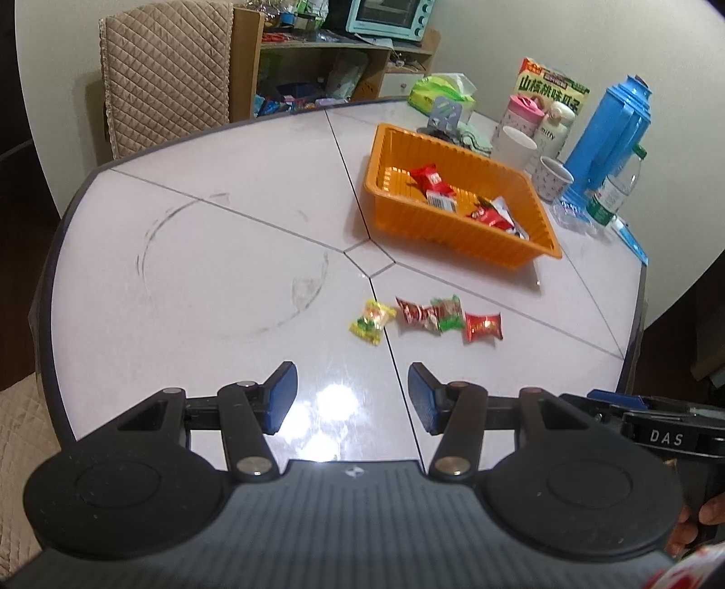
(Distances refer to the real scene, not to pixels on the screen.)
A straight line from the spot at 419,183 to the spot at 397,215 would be 13.1 centimeters long.
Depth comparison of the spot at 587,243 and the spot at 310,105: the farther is the spot at 310,105.
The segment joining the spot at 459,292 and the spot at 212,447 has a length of 31.3 centimeters.
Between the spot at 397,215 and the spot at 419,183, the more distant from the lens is the spot at 419,183.
